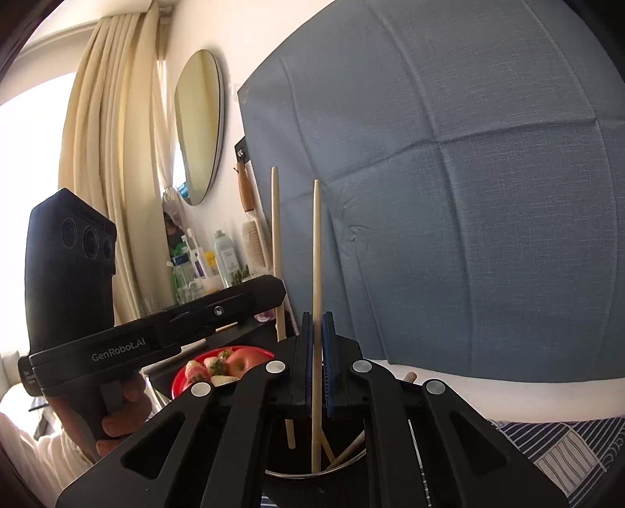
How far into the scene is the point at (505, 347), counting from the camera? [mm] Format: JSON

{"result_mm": 210}

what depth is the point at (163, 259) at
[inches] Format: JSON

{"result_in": 35}

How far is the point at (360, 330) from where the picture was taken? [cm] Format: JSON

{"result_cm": 39}

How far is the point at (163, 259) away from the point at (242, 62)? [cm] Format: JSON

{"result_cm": 83}

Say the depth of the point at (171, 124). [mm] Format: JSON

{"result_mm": 885}

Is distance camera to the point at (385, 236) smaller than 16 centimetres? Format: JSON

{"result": false}

